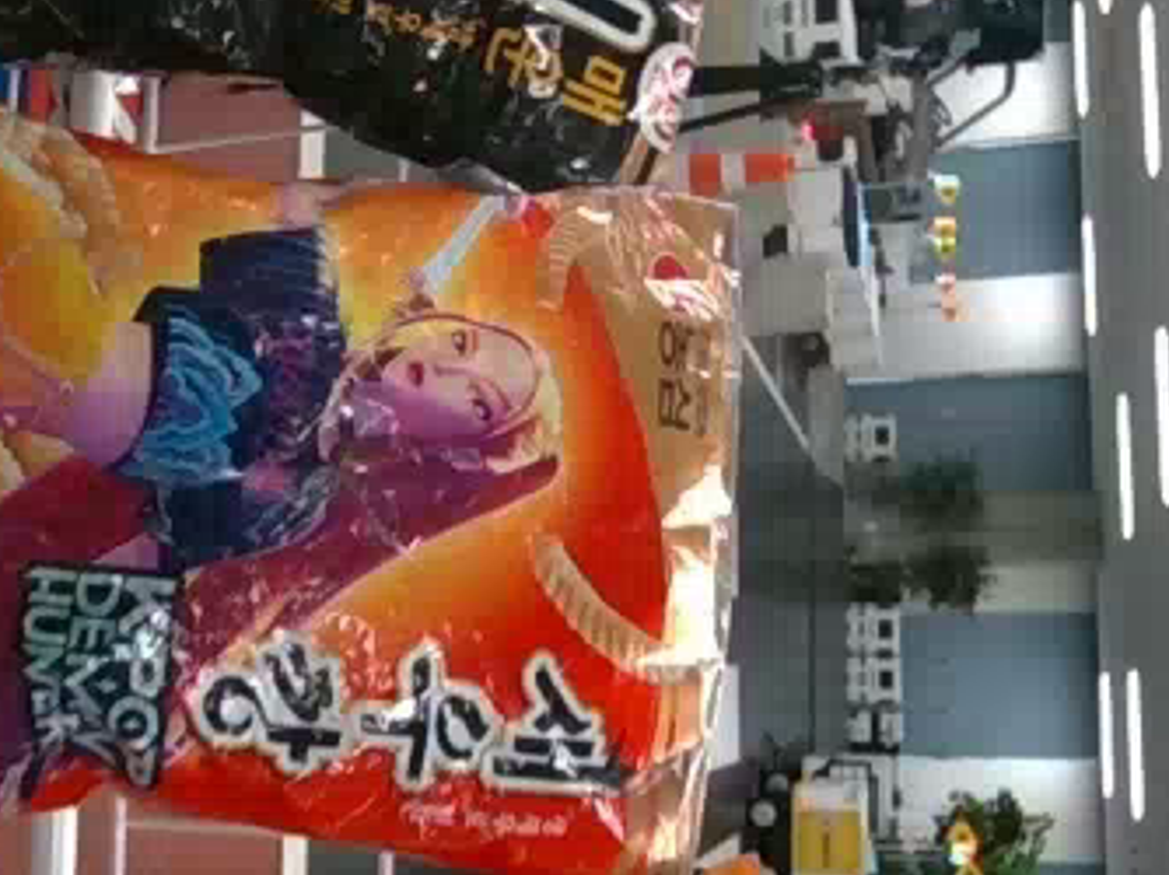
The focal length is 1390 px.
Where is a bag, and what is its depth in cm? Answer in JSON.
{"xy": [299, 509], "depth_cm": 29.2}
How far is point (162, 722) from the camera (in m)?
0.287
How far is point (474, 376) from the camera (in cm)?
30.2
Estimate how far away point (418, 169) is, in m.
0.355
